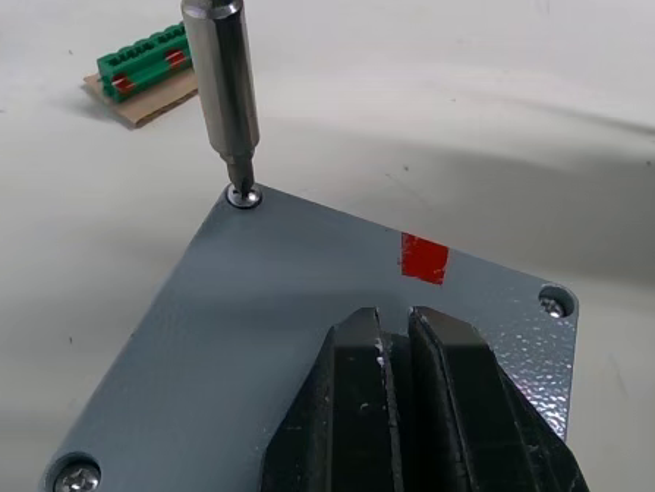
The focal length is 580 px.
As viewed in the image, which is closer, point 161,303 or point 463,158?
point 161,303

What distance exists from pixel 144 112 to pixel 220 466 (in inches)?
5.80

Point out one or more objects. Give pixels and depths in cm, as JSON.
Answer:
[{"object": "lid", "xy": [260, 340], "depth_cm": 10.1}]

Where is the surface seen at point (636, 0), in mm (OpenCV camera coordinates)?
(165, -131, 311)

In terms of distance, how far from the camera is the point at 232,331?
101 millimetres

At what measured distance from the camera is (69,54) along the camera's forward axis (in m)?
0.219

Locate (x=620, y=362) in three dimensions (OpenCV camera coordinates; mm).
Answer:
(88, 35, 170)

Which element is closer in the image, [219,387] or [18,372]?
[219,387]

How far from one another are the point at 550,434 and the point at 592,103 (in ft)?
0.722

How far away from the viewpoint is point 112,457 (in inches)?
3.41

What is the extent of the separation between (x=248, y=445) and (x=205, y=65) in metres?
0.060

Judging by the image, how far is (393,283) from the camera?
11.1 centimetres

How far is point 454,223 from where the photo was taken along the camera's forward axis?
0.642ft

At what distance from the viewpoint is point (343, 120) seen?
219 mm

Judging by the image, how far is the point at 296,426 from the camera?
75 mm

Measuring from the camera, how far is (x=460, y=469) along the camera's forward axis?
0.061 meters
